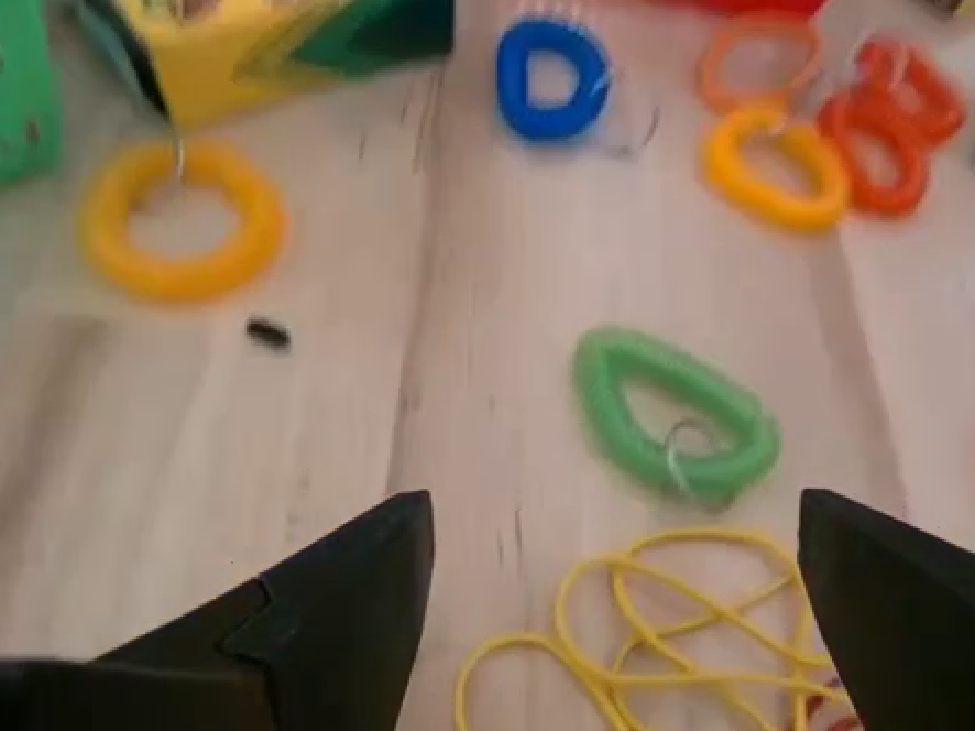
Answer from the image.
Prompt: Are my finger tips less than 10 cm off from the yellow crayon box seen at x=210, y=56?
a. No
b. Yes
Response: a

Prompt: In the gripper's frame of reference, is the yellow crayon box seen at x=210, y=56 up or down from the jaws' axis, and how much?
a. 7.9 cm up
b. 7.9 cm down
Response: a

